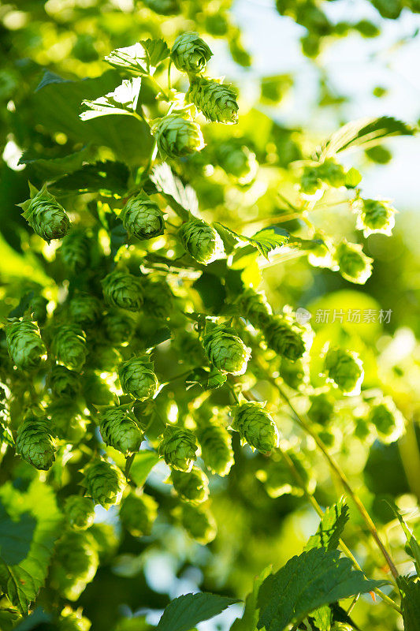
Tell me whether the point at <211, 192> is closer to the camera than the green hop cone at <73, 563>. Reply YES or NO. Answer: NO
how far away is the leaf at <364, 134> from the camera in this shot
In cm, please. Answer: about 56.4 centimeters
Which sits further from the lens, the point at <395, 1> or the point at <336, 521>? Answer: the point at <395, 1>
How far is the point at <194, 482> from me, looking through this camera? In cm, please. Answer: about 52.3 centimeters
